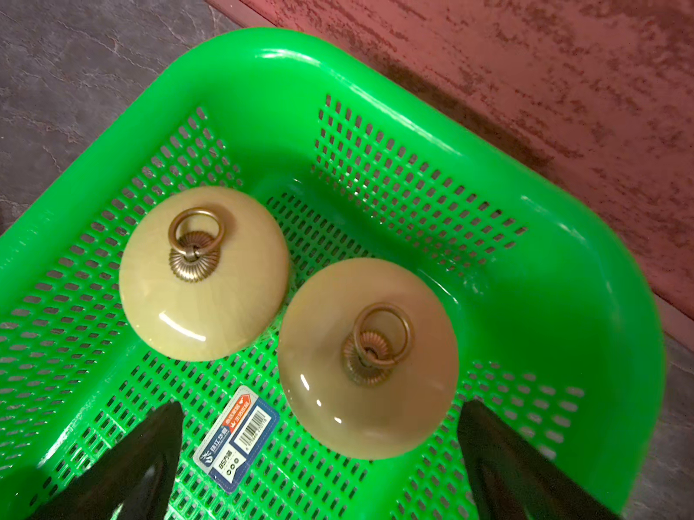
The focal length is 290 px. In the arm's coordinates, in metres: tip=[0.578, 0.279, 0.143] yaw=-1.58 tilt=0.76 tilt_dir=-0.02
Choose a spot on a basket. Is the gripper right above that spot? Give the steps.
Basket: at (35, 376)
Where the gripper would land: (315, 404)
Error right in the picture ≈ -0.163 m
Error up in the picture ≈ 0.005 m
Picture right, in the arm's axes = (cos(yaw), sin(yaw)) = (cos(-1.58), sin(-1.58)) = (-0.009, -1.000)
Picture up, in the arm's axes = (-sin(yaw), cos(yaw)) = (1.000, -0.009)
Move = error right × picture right + error up × picture up = -0.163 × (-0.009, -1.000) + 0.005 × (1.000, -0.009) = (0.006, 0.163) m
Target = tip + move = (0.578, 0.279) + (0.006, 0.163) = (0.584, 0.442) m
Length of the move = √(0.006² + 0.163²) = 0.163 m
Lined up (within 0.02 m)? 0.163 ≥ 0.02, so no
